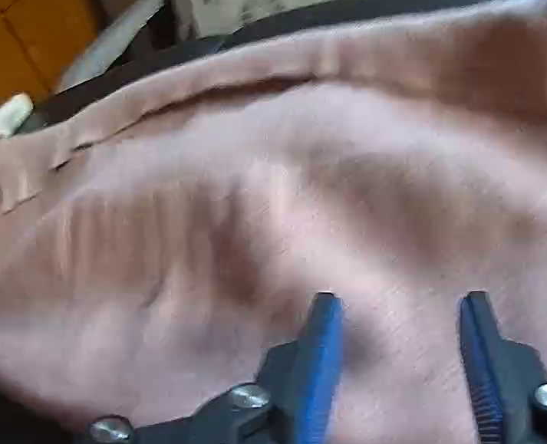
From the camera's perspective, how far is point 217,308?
20.2cm

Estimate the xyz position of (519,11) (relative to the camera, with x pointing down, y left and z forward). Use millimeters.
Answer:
(-100, -111, 183)

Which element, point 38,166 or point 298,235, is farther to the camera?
point 38,166

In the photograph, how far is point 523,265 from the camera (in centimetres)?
15.2

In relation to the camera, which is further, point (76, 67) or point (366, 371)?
point (76, 67)

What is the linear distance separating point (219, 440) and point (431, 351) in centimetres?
10.0

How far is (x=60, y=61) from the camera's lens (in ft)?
4.382

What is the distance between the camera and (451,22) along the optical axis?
207mm

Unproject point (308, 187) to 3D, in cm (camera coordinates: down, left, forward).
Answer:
(-1.5, -1.6, 20.9)

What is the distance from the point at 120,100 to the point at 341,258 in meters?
0.218

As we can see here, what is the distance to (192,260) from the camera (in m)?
0.221

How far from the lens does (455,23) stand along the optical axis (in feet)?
0.672

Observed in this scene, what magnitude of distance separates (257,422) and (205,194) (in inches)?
6.11

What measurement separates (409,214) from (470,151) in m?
0.040

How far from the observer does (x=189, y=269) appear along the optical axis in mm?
220

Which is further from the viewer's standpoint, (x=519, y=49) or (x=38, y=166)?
(x=38, y=166)

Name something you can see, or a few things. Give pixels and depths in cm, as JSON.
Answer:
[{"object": "sweater", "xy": [366, 210], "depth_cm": 19.3}]

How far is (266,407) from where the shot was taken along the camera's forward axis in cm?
8.2
